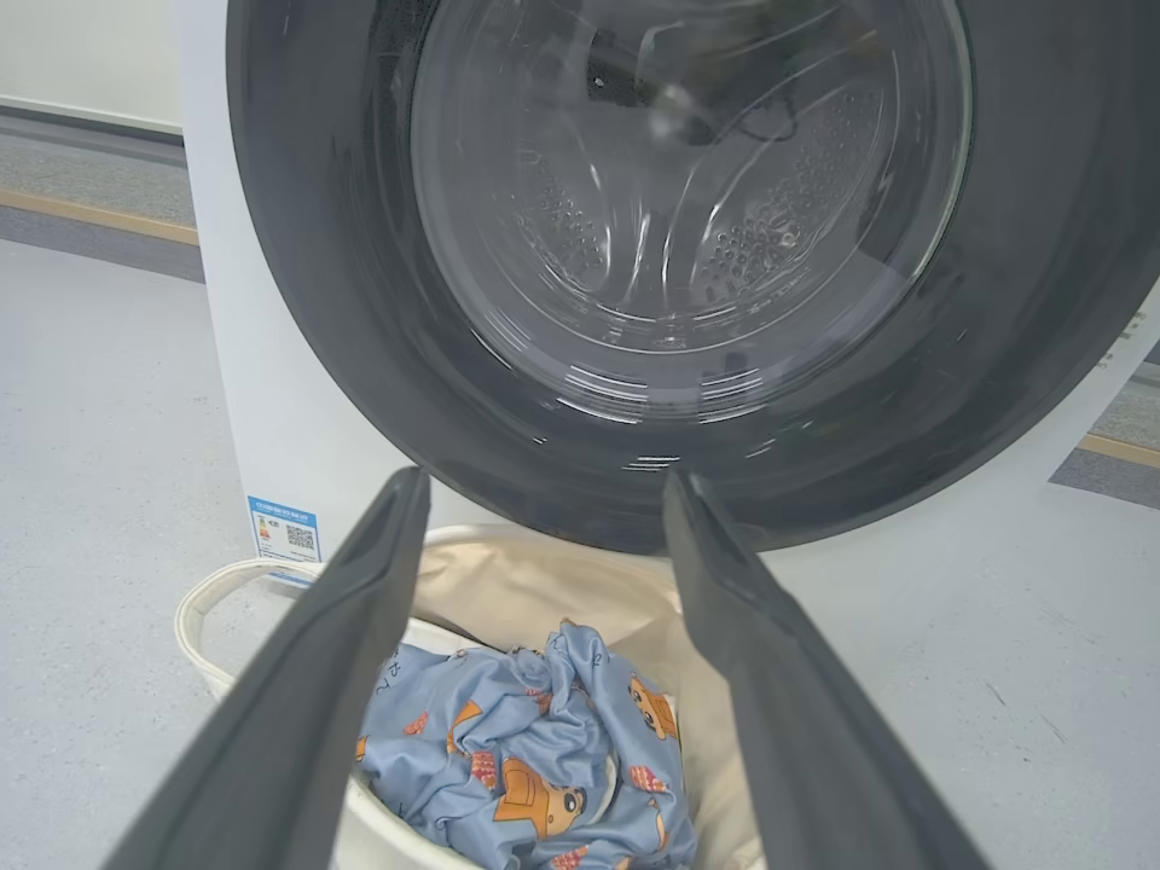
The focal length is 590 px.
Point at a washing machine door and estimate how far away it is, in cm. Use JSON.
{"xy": [1065, 243], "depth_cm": 28.9}
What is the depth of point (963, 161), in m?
0.307
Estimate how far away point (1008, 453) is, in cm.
39.7
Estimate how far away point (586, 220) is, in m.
0.396
